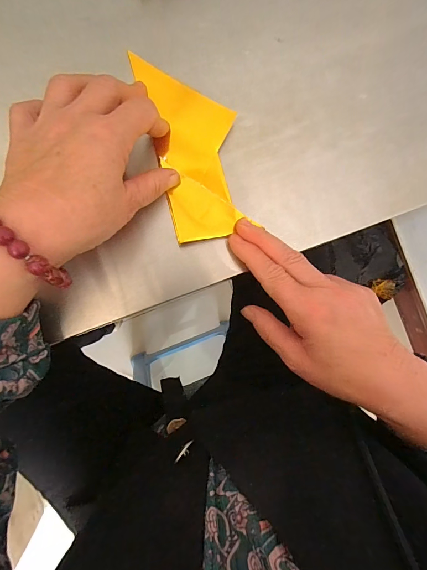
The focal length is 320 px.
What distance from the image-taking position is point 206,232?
27.0 centimetres

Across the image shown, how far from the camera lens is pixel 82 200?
0.181 metres

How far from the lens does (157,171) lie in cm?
24.1

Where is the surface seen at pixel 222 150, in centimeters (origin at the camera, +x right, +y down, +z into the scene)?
(0.8, -11.3, 26.8)

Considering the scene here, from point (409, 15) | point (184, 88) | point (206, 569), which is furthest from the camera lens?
point (409, 15)

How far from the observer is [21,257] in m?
0.166

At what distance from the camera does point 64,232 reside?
0.177 m

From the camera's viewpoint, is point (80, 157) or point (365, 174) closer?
point (80, 157)

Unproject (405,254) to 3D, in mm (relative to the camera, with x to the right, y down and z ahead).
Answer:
(580, -93, 956)

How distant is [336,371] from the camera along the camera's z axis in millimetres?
224

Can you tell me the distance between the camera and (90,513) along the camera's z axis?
0.411 m

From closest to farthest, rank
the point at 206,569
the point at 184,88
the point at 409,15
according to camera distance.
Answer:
the point at 206,569
the point at 184,88
the point at 409,15

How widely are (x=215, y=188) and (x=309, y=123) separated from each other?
0.102 metres

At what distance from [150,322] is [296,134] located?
0.817 meters

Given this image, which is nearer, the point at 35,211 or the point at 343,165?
the point at 35,211

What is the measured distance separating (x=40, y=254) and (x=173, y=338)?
0.860 m

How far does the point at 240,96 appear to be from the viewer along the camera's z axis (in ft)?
0.884

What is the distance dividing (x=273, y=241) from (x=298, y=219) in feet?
0.128

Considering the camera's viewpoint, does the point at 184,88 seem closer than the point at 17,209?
No

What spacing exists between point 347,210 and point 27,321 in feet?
0.862

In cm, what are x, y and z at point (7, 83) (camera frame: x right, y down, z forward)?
(-16.7, -16.3, 25.6)

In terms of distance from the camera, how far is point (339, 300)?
230mm

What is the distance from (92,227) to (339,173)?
0.699ft
